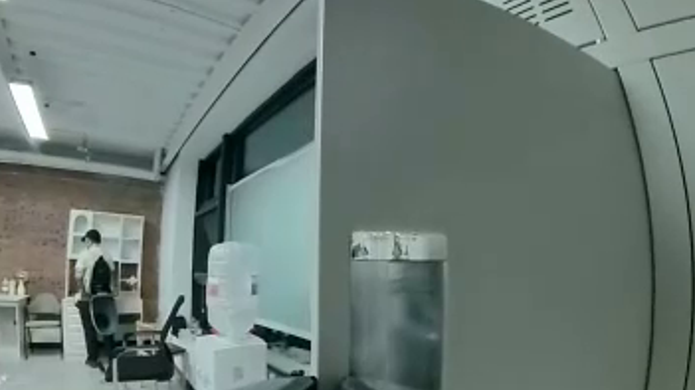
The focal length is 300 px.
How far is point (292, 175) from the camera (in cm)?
207.8
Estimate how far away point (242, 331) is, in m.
1.410
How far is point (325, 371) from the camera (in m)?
0.112
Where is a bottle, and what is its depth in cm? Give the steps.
Pixel: (230, 262)
Opposite edges: (231, 242), (231, 339)
Size in pixels = 339 − 242 = 97 px
True size ≈ 47.5 cm
Distance = focal length × true size / size in pixels = 300 × 47.5 / 97 = 146.9 cm
